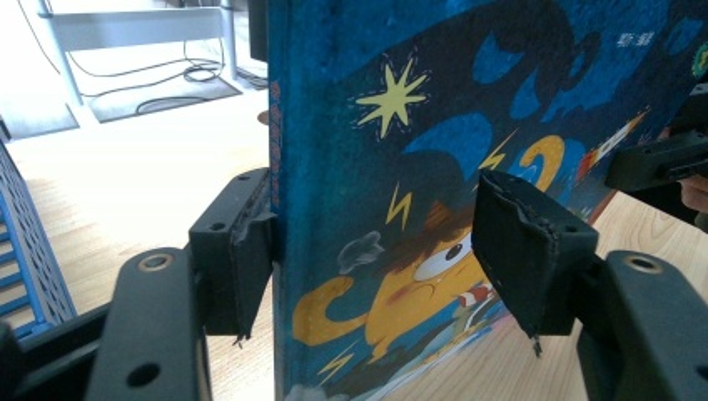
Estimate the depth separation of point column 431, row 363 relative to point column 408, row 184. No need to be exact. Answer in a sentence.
The distance from the camera to point column 431, row 363 exceeds that to point column 408, row 184 by 13 cm.

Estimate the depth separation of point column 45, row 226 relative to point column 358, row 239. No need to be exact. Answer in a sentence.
The distance from the camera to point column 45, row 226 exceeds that to point column 358, row 239 by 19 cm.

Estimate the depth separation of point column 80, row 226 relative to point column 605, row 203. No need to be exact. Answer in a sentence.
The distance from the camera to point column 80, row 226 exceeds that to point column 605, row 203 by 7 cm.

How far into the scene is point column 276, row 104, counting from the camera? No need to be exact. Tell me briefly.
Point column 276, row 104 sits 7 cm from the camera.

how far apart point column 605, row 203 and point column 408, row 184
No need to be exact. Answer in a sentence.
A string stretched from point column 605, row 203 to point column 408, row 184 would measure 19 cm.

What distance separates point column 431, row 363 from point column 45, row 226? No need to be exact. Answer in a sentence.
The Euclidean distance from point column 431, row 363 to point column 45, row 226 measures 31 cm.

